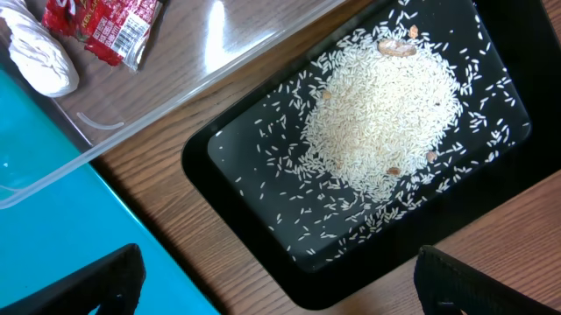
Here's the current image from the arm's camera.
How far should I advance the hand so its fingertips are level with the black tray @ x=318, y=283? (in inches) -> 4.9
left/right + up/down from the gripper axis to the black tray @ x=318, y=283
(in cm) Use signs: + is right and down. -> (3.8, 15.2)
